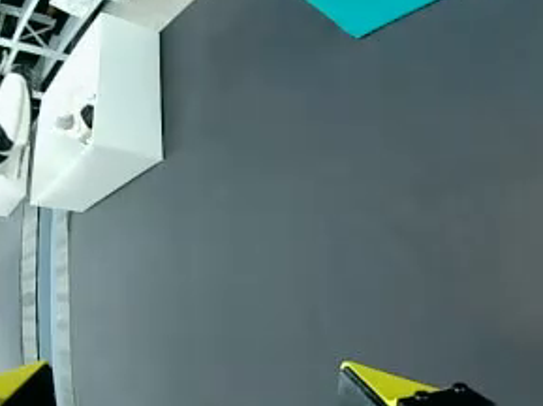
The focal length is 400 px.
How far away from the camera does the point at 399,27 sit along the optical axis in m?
0.406

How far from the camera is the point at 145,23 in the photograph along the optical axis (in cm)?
260.4

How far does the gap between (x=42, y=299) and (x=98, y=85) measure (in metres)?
0.872

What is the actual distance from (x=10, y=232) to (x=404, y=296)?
1.788m

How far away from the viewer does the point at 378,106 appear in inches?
16.44

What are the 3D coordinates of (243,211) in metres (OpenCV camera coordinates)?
(-0.038, 0.011, 0.535)

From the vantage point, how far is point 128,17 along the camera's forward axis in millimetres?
2817

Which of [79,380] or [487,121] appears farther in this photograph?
[79,380]

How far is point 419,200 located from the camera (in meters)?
0.374

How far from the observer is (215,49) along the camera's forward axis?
2.063 ft

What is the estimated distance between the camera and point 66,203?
830mm

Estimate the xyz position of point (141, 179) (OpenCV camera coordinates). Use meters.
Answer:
(-0.248, -0.047, 0.731)

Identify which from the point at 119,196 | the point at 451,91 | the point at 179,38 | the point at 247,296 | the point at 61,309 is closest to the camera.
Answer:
the point at 451,91

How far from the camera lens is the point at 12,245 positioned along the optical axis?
1501 millimetres

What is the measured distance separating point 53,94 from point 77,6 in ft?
9.604

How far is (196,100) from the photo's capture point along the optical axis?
2.113 ft

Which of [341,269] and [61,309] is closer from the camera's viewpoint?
[341,269]

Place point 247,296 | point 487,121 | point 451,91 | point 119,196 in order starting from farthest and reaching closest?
1. point 119,196
2. point 247,296
3. point 451,91
4. point 487,121

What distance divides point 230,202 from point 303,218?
0.434 ft

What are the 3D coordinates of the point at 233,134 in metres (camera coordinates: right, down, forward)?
(-0.053, -0.100, 0.569)

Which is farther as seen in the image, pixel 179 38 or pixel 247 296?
pixel 179 38

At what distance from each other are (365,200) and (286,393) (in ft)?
0.805

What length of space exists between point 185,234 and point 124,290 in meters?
0.223
